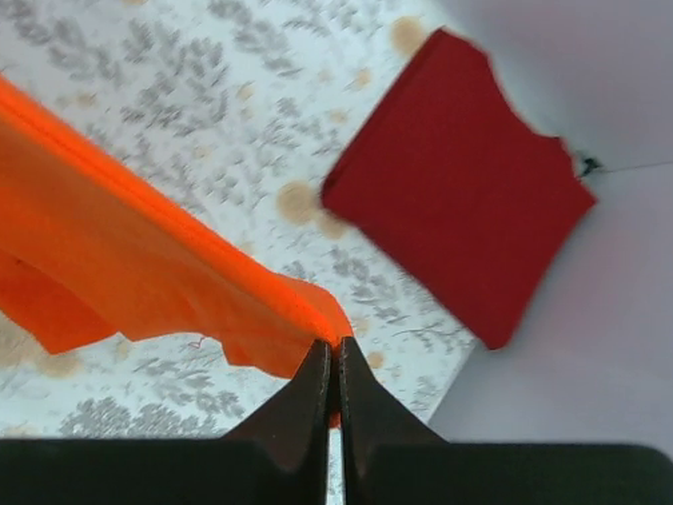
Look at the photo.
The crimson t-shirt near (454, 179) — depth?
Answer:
Maybe 52.9 centimeters.
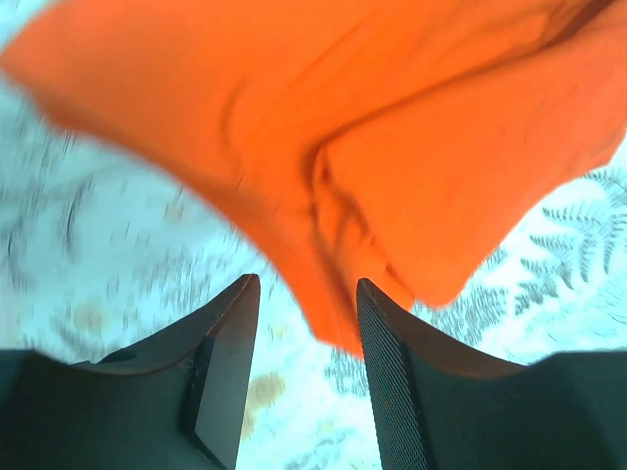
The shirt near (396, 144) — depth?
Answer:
Maybe 18.9 centimeters.
